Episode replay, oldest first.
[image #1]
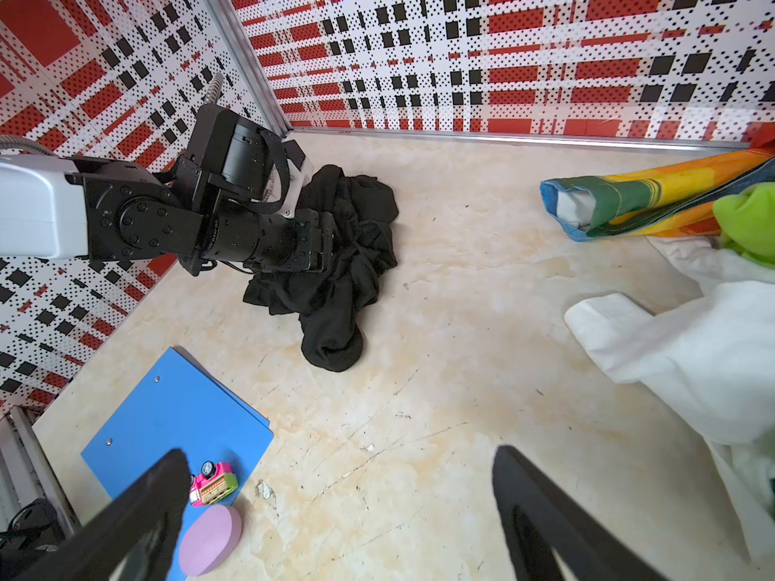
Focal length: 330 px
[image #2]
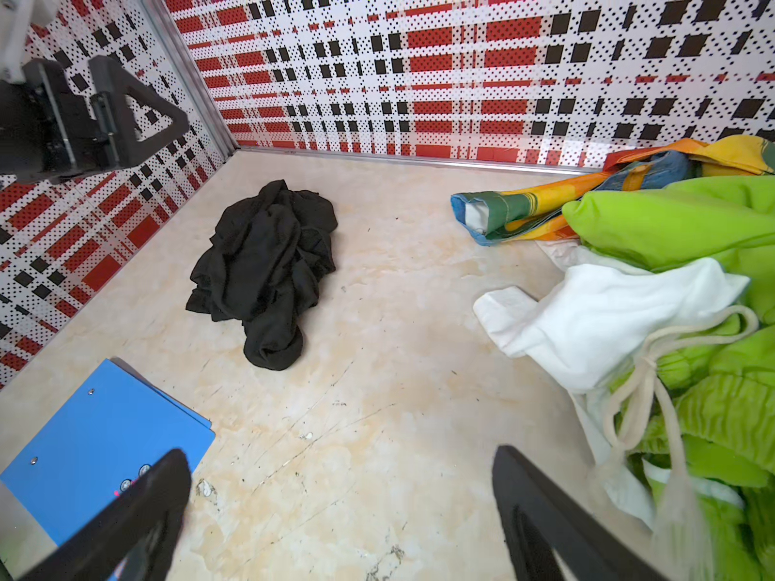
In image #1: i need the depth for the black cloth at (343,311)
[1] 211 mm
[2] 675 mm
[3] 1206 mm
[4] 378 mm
4
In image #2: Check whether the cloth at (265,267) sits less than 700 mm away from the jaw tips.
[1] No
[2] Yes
2
